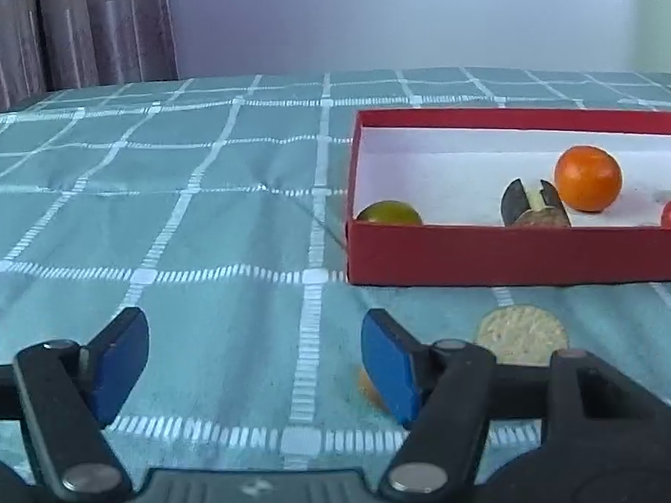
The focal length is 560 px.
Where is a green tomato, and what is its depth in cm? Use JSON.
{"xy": [389, 211], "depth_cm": 26.2}
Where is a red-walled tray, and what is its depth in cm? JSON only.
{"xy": [443, 160], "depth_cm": 39.1}
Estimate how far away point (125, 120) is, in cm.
55.7
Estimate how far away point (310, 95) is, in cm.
57.7
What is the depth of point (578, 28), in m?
1.02
